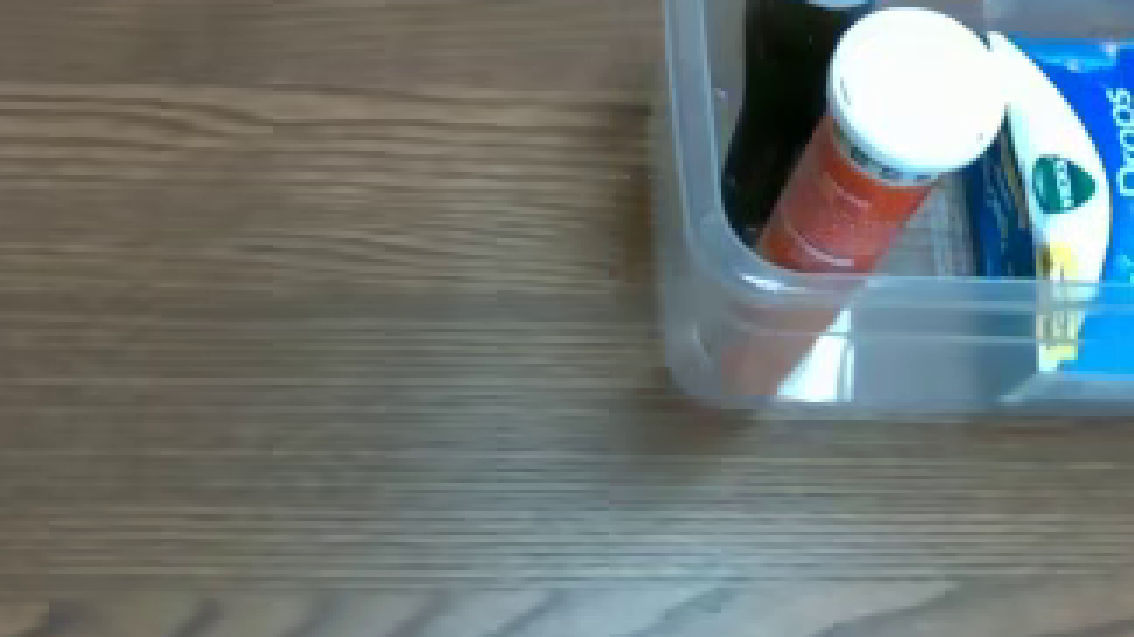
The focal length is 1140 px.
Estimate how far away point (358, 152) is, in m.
0.350
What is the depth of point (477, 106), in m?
0.360
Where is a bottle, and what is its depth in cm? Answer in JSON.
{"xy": [915, 85], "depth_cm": 21.2}
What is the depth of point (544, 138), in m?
0.360
